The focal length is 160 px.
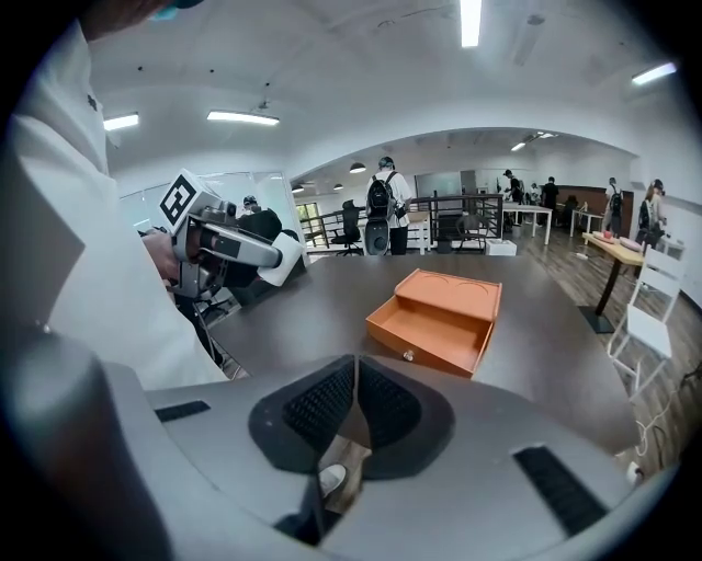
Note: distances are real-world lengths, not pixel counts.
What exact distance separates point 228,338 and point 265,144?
4739 mm

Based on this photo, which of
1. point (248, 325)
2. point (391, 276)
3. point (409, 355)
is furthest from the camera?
point (391, 276)

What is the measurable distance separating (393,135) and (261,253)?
3.607 m

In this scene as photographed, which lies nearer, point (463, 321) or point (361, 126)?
point (463, 321)

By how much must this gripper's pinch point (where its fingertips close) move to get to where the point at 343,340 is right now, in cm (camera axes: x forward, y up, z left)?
(31.4, -11.4, 1.9)

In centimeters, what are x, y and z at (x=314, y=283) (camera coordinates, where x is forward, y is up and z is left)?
(79.2, -2.9, 19.3)

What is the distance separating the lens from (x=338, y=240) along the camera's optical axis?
11.759 ft

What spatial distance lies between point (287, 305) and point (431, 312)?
0.530 m

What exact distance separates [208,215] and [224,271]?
0.082 metres

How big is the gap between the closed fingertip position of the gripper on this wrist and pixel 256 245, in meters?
0.152

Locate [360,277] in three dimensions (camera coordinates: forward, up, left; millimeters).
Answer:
(746, -2, -30)

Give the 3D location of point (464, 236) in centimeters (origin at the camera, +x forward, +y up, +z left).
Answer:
(241.0, 68.5, -183.9)

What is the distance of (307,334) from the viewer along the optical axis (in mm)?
463

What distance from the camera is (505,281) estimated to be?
472 millimetres

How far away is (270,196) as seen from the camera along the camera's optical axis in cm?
363.7

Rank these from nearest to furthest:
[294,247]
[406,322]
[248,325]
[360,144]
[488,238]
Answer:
[294,247] < [406,322] < [248,325] < [488,238] < [360,144]

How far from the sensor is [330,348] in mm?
401

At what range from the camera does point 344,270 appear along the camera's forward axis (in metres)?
0.870

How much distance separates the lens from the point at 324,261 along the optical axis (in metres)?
1.094

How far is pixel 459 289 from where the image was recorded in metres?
0.393

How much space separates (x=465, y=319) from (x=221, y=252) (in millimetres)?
466

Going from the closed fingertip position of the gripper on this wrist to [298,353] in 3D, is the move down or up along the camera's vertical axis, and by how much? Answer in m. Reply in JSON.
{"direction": "down", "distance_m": 0.149}

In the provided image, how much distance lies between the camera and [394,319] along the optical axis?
1.441 feet

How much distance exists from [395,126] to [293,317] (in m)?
3.598

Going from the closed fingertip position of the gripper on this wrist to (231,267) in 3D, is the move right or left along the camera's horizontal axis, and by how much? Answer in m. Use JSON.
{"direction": "left", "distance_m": 0.170}

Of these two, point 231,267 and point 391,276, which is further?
point 391,276

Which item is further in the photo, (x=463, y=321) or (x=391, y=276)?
(x=391, y=276)
